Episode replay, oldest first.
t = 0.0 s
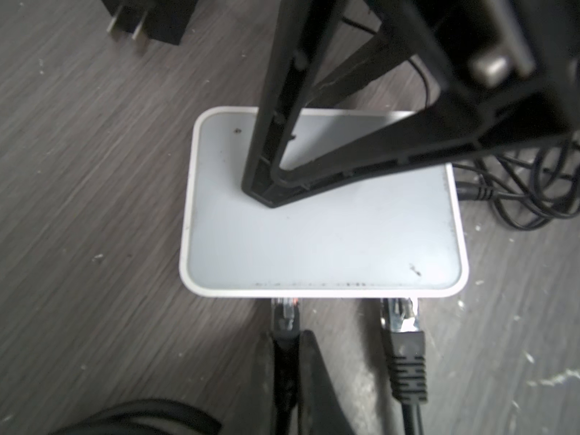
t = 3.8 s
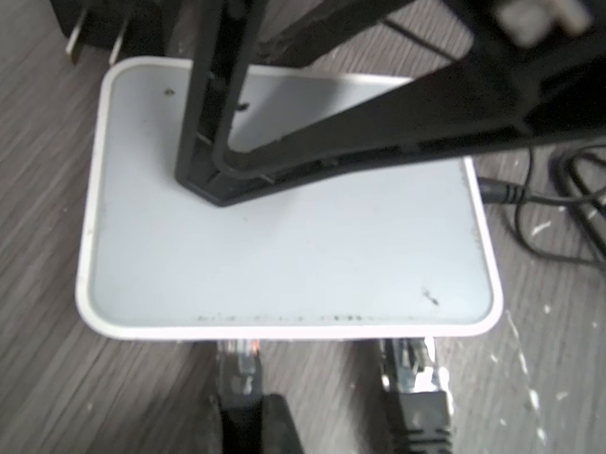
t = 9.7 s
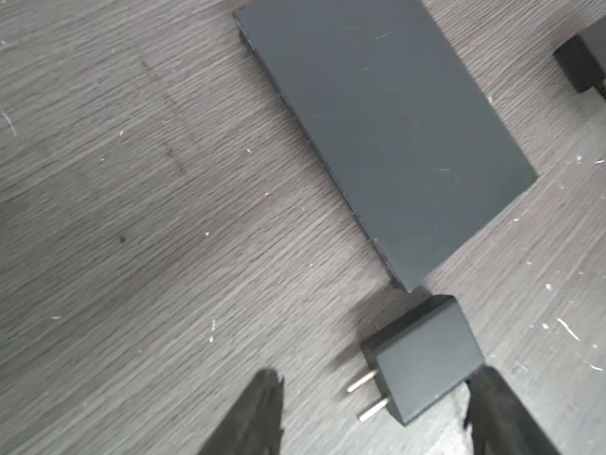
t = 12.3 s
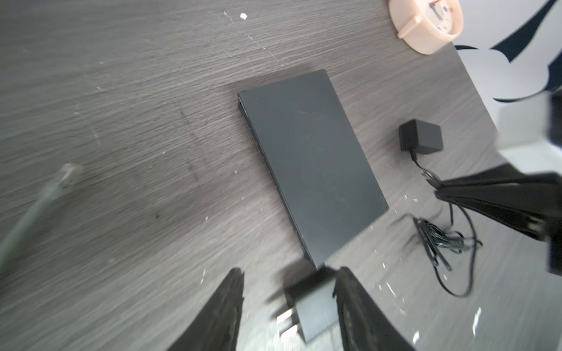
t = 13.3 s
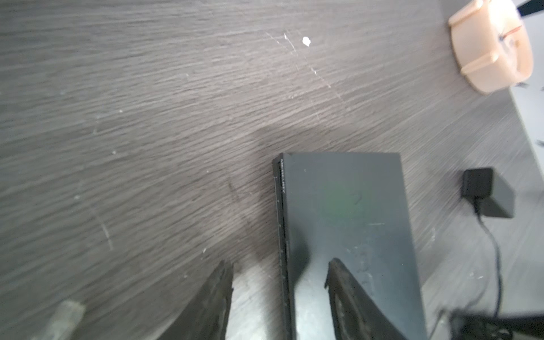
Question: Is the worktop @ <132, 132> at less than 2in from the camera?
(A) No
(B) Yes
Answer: (A) No

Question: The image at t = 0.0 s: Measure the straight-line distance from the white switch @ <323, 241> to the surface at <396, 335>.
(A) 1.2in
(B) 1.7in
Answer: (B) 1.7in

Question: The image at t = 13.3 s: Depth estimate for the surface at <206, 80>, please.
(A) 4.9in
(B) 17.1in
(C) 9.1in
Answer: (A) 4.9in

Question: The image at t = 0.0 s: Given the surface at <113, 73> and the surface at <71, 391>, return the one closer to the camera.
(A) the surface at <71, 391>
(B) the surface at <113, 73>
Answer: (A) the surface at <71, 391>

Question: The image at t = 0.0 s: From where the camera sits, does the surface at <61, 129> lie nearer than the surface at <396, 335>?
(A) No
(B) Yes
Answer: (A) No

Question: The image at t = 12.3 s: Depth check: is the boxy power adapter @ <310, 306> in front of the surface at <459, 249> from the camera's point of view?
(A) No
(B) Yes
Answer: (B) Yes

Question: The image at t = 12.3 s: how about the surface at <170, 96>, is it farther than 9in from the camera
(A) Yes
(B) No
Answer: (B) No

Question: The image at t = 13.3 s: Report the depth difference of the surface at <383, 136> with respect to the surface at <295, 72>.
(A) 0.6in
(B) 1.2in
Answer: (B) 1.2in

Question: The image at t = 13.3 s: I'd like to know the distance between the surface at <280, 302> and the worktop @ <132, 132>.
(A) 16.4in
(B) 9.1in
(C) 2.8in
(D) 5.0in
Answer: (D) 5.0in

